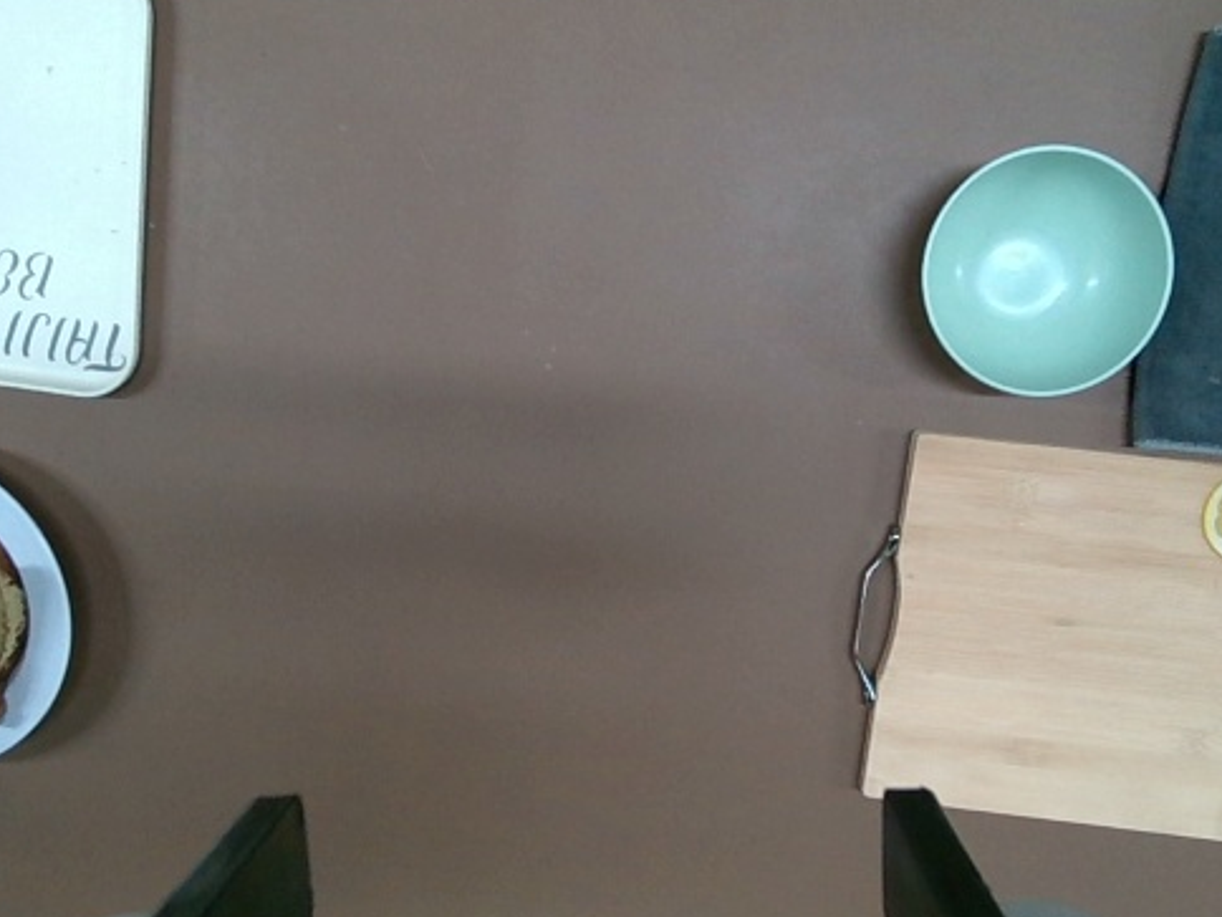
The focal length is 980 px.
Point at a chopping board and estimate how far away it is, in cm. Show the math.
Location: (1079, 668)
Endpoints: (1137, 830), (1183, 462)
Span in pixels = sqrt((1183 - 1137)^2 + (830 - 462)^2) = 371 px
Actual span: about 23.5 cm
Distance from the camera = focal length * actual span / span in pixels = 980 * 23.5 / 371 = 62.1 cm
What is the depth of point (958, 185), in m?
0.57
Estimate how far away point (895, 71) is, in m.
0.56
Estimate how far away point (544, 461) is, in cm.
60.9
